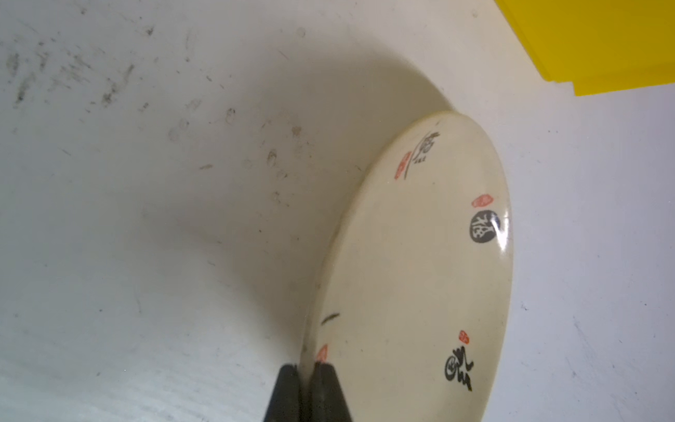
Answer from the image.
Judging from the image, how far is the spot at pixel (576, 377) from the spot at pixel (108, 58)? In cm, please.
about 32.2 cm
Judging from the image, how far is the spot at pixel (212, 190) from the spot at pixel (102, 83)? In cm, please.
about 4.7 cm
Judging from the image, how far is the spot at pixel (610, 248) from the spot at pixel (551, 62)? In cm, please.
about 14.9 cm
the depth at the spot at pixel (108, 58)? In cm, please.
about 10.2 cm
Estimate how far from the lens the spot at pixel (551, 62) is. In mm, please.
about 205 mm
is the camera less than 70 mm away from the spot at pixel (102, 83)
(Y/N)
N
